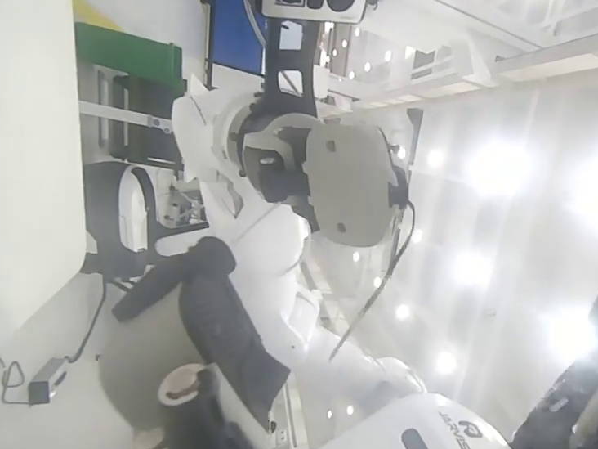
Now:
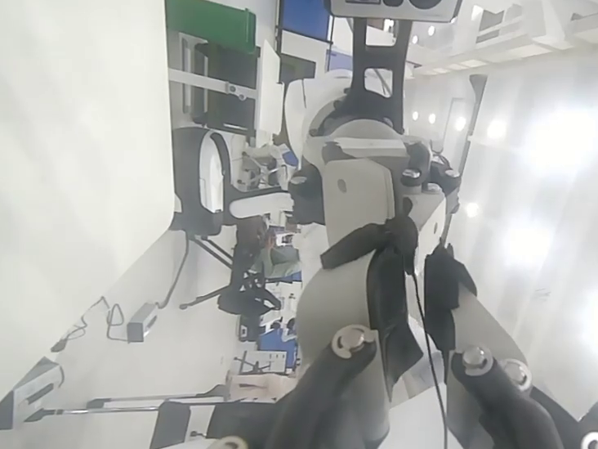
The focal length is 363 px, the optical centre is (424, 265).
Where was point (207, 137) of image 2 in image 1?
[128, 172]
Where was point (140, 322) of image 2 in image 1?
[46, 380]
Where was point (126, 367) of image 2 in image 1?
[26, 435]
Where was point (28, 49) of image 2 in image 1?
out of view
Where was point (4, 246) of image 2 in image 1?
out of view
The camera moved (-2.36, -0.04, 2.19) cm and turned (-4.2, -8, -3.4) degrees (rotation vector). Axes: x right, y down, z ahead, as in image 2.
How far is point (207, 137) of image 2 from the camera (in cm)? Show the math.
Match in image 1: (128, 172)
Lens distortion: small
With the camera's turn undone = (128, 172) rotated by (4.2, 8, 3.4) degrees = (205, 138)
Disparity in x = 205 − 207 = -2 px, too small to triangulate
Depth by eye ≈ 229.9 cm
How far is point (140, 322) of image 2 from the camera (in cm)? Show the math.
Match in image 1: (46, 380)
Lens distortion: small
With the camera's turn undone = (46, 380) rotated by (4.2, 8, 3.4) degrees = (139, 322)
Disparity in x = 139 − 140 = -1 px, too small to triangulate
Depth by eye ≈ 211.2 cm
